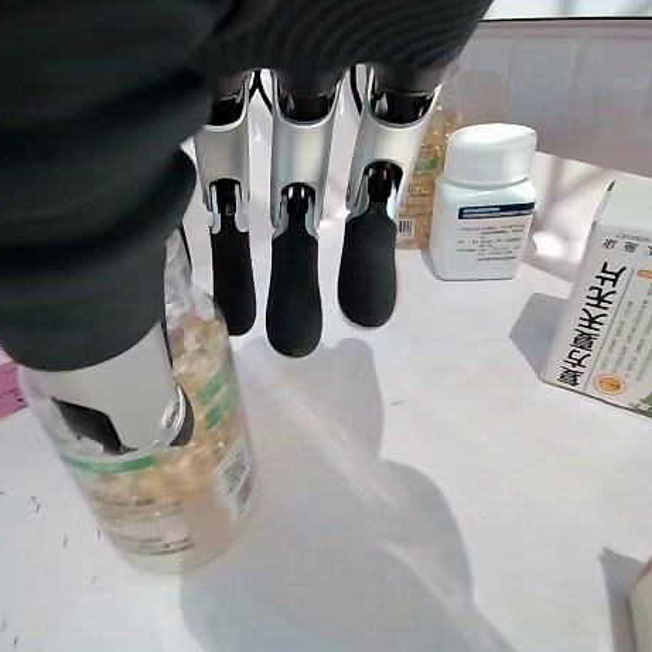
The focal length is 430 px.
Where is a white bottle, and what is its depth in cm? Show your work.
Position in the image: (485, 204)
Edge pixels: (475, 280), (494, 124)
Span in the image = sqrt((494 - 475)^2 + (280 - 124)^2) = 157 px
Physical span ≈ 7.4 cm
Distance from the camera = focal length * physical span / span in the image = 430 * 7.4 / 157 = 20.3 cm
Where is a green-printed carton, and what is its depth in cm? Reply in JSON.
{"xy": [642, 323], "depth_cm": 13.5}
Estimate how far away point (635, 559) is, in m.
0.119
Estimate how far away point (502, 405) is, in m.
0.165
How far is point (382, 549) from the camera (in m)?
0.134
